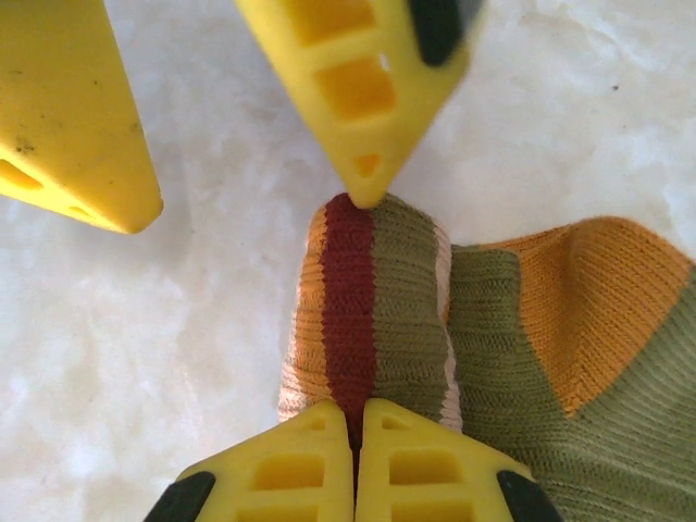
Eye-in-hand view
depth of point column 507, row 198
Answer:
approximately 132 millimeters
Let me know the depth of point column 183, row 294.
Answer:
approximately 134 millimeters
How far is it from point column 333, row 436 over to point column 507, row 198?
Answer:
approximately 92 millimeters
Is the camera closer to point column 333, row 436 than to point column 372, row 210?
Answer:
yes
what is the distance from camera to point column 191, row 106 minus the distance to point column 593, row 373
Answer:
approximately 61 millimeters
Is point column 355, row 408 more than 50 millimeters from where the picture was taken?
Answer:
yes
